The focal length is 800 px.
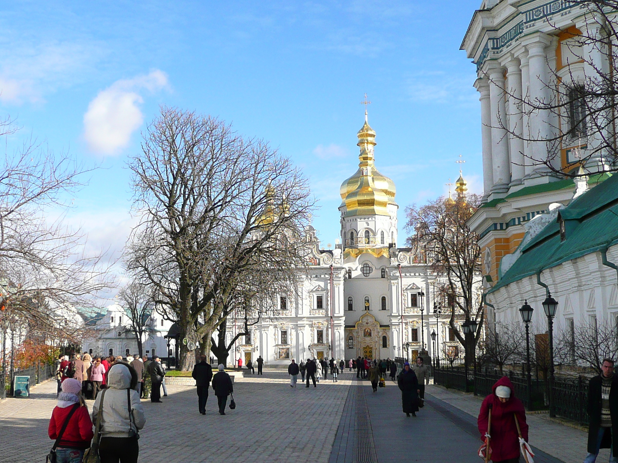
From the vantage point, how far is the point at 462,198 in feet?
179

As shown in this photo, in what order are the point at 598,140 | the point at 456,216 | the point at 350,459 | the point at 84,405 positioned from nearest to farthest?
the point at 84,405 → the point at 350,459 → the point at 598,140 → the point at 456,216

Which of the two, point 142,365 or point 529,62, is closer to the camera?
point 142,365

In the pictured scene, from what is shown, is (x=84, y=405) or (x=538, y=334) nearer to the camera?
(x=84, y=405)

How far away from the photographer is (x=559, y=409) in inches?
703

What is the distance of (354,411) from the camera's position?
77.3ft

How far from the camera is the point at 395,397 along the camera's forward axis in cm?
3188

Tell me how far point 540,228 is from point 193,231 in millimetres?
15501

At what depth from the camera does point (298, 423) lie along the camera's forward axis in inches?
754

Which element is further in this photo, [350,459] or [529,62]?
[529,62]

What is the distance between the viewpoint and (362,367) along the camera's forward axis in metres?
57.5

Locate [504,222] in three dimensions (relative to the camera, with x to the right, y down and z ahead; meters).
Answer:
(9.40, -0.41, 38.80)

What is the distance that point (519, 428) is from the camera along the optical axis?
9024 mm

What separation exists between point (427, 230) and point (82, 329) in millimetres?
27850

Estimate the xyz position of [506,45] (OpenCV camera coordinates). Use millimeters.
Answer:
(9641, -9097, 39782)

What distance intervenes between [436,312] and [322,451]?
57254mm

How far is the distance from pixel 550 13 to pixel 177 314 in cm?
2275

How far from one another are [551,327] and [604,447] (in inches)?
352

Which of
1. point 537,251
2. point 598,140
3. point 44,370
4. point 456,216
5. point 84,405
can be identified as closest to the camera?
point 84,405

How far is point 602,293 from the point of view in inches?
863

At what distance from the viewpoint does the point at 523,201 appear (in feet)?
122

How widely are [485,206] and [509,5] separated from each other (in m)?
9.57

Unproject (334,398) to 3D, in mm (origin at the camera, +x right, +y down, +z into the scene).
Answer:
(1007, 6520, 30979)
